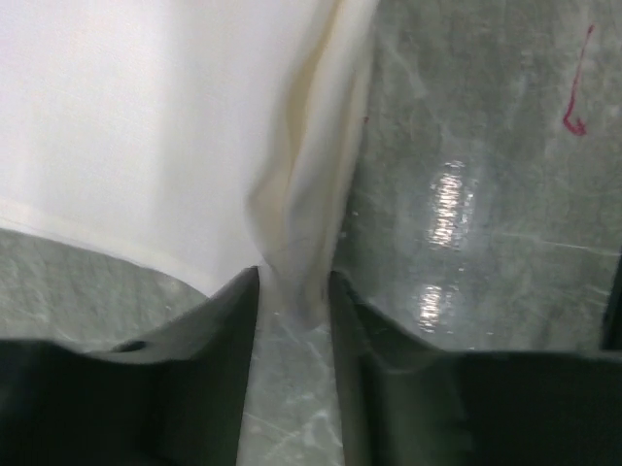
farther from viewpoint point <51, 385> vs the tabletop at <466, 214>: tabletop at <466, 214>
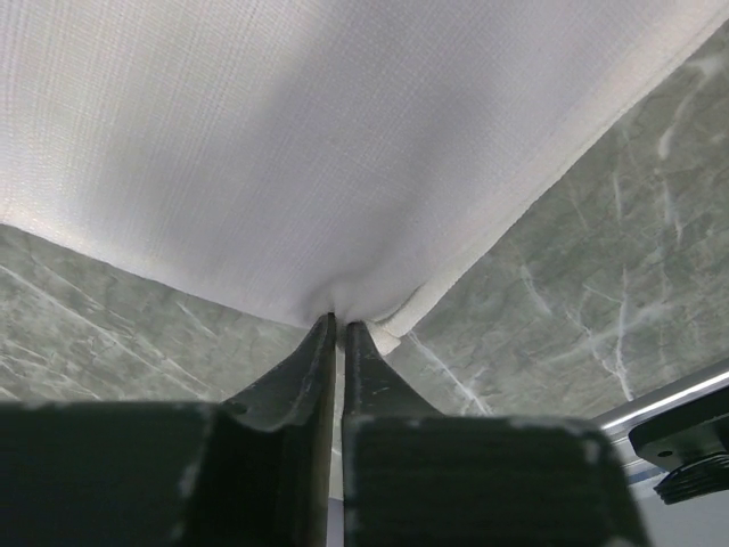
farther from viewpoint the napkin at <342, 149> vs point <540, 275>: point <540, 275>
